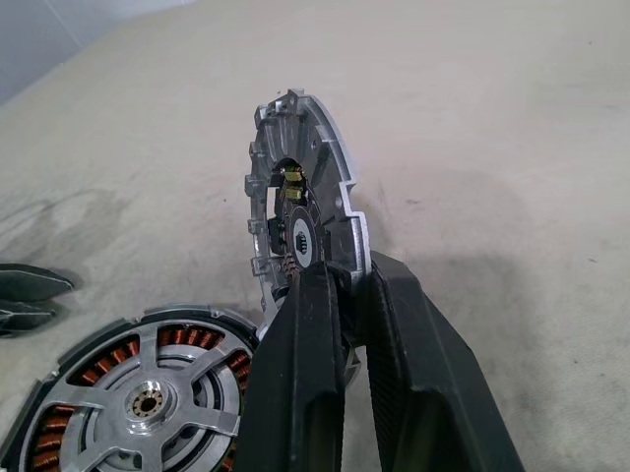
(1) Camera distance of the point at [221, 380]? [cm]
Solution: 14.8 cm
(2) camera to the silver motor housing seen at [138, 394] longer than camera to the point at [516, 241]?
Solution: no
(3) Determine whether the point at [457, 226] or the point at [392, 358] is closer to the camera.
Solution: the point at [392, 358]
